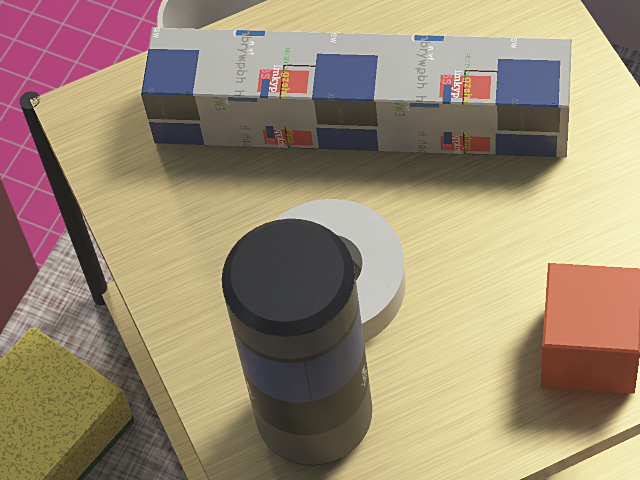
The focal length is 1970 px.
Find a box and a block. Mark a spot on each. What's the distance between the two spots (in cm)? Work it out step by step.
Box: pixel (359, 91), depth: about 92.5 cm
Block: pixel (591, 328), depth: about 85.6 cm
Offset in the image plane: about 14.7 cm
Depth offset = 92.5 - 85.6 = 6.9 cm
Total distance = sqrt(offset in the image plane^2 + depth offset^2) = sqrt(14.7^2 + 6.9^2) = 16.2 cm
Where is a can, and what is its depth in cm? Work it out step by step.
Location: (300, 339)
Edges: (239, 357), (361, 326)
Apparent size = sqrt((361 - 239)^2 + (357 - 326)^2) = 126 px
Actual size: about 5.2 cm
Distance = focal length * actual size / apparent size = 1970 * 5.2 / 126 = 81.3 cm
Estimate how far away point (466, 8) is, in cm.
100.0
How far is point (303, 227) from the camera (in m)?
0.786
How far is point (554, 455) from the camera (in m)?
0.873
